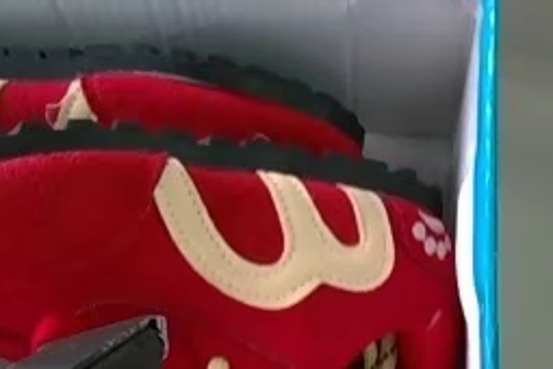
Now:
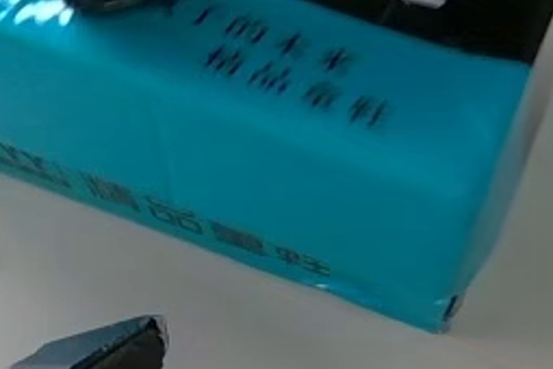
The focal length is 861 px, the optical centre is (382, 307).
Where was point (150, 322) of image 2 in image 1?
on the gripper
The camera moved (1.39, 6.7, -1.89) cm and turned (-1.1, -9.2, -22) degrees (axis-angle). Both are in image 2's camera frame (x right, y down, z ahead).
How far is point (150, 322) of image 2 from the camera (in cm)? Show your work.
Match in image 1: it moves with the camera, so can't triangulate
Depth: about 10.0 cm
